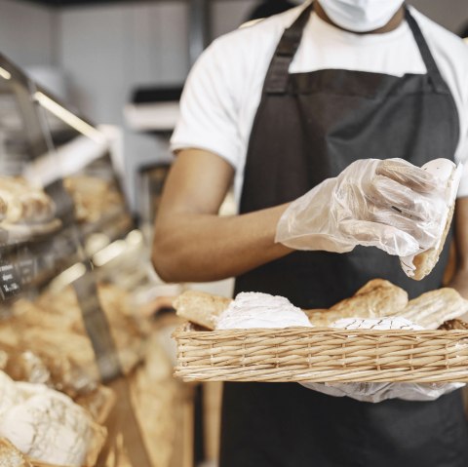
the transparent latex glove at (367,210) breadth (cm):
9
distant one of the short sleeve at (211,105), the pastry at (434,252):
short sleeve
